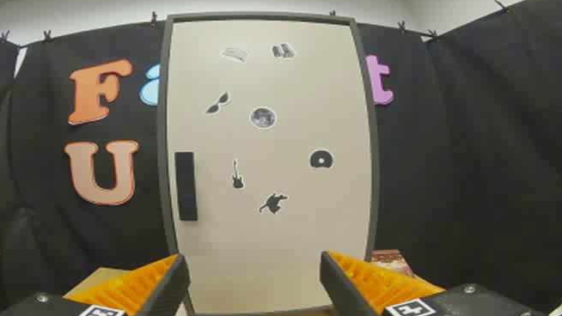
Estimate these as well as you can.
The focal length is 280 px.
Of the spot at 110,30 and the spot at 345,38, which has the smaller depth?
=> the spot at 345,38
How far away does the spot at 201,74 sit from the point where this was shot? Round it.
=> 0.47 m
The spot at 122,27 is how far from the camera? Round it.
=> 0.92 m
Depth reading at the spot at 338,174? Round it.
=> 0.51 m
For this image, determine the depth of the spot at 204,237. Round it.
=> 0.47 m
